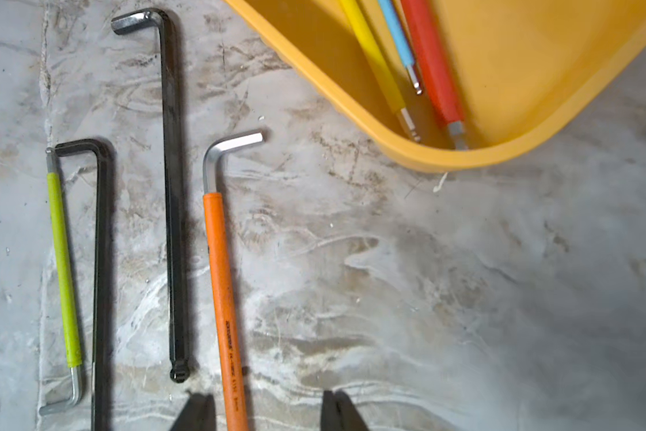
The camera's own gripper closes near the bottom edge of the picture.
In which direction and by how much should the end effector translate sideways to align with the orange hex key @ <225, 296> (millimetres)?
26 mm left
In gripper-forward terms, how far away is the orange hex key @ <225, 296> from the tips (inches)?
4.3 in
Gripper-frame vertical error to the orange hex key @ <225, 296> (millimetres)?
60 mm down
